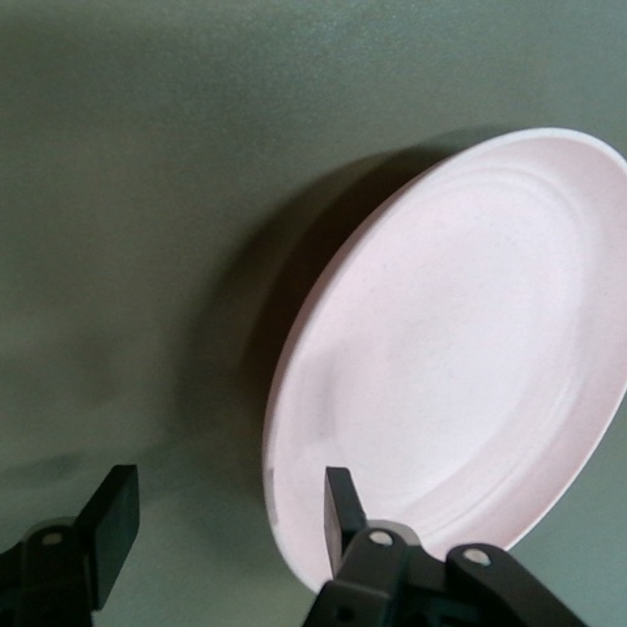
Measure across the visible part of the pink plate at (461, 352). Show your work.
Physical span ≈ 19.3 cm
Edges: (308, 586), (603, 143)
Apparent span = √((603 - 308)² + (586 - 143)²) = 532 px
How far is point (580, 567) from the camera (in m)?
0.369
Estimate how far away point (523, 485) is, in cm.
25.2
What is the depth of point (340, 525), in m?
0.124
